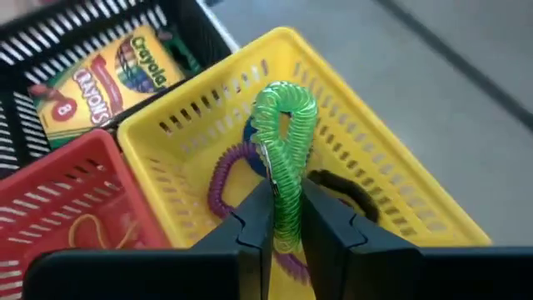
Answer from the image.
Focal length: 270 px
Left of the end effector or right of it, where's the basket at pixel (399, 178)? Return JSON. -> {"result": "right"}
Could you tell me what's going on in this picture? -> A gripper is holding a looped, shiny green ribbed tube above a yellow basket, with a red basket and a black basket holding a crayon box nearby.
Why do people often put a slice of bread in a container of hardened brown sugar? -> Moisture from the bread softens the sugar again.
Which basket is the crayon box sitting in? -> The black basket.
